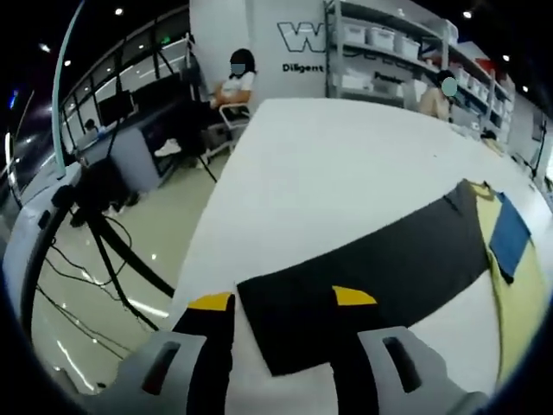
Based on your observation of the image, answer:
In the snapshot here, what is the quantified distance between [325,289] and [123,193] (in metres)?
2.235

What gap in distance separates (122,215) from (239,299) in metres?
2.035

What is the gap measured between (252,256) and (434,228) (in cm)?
22.4

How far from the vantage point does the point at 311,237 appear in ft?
0.612

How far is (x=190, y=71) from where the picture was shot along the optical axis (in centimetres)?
147.3

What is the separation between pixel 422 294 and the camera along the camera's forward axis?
11.9 centimetres

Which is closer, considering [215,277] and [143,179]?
[215,277]

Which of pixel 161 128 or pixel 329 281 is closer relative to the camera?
pixel 329 281

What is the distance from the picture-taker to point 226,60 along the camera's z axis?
1502mm

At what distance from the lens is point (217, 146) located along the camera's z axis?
1821mm

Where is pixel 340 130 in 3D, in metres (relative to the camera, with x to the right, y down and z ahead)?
(0.149, -0.187, 0.409)

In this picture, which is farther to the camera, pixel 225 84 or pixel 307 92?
pixel 307 92

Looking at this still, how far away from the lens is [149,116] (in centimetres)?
122.1

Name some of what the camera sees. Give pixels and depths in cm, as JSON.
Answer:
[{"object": "seated person", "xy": [229, 86], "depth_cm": 140.8}]

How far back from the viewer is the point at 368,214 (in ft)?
0.669

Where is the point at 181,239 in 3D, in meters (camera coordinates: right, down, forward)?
(-0.718, 0.231, 1.175)

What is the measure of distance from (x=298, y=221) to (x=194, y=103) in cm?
193.8

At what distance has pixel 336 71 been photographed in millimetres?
1454
